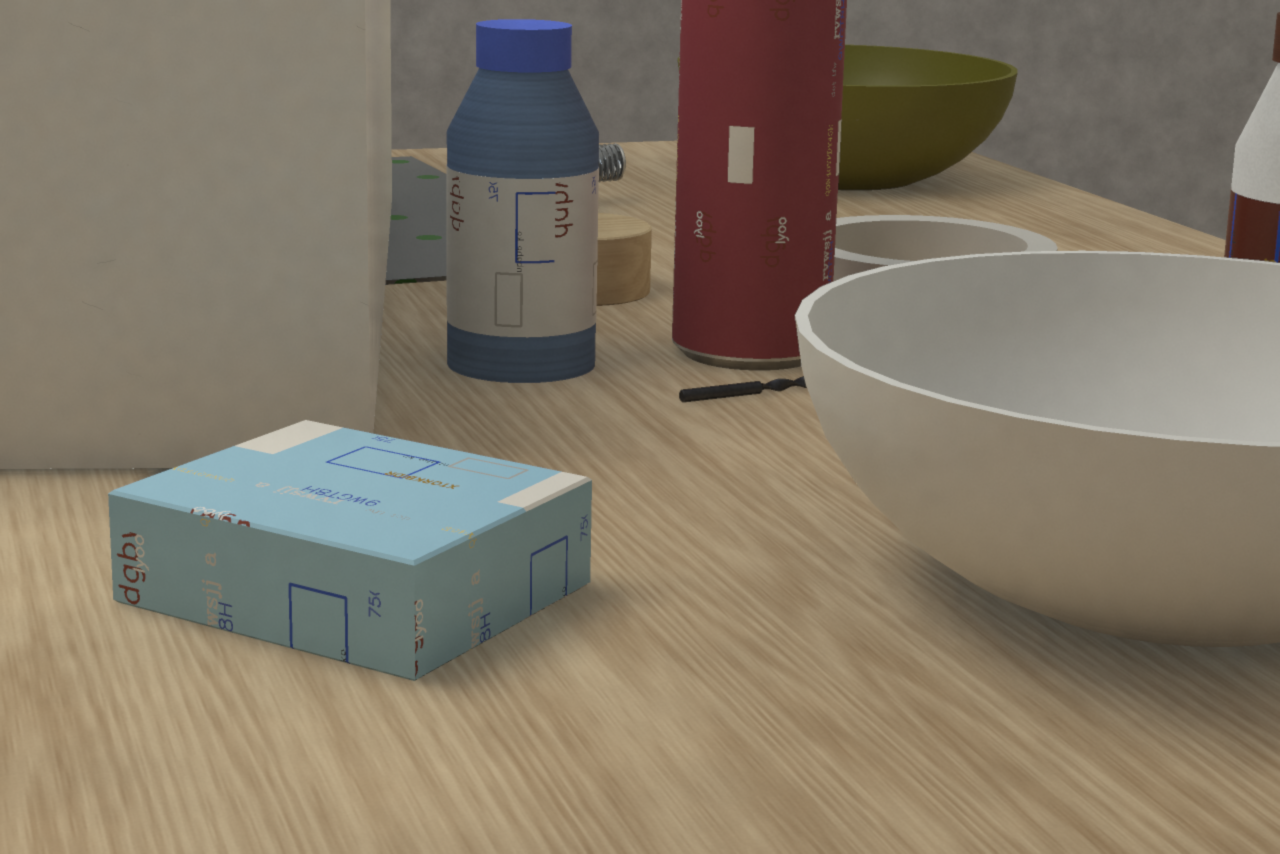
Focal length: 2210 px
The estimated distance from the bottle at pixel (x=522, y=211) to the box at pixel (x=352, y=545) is 23.5 cm.
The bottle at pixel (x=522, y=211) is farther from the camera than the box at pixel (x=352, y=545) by 21.5 cm.
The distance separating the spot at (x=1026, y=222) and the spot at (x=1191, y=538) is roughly 54.9 cm.
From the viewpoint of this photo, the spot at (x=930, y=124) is 99.8 cm away.
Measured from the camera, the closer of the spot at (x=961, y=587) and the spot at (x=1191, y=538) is the spot at (x=1191, y=538).
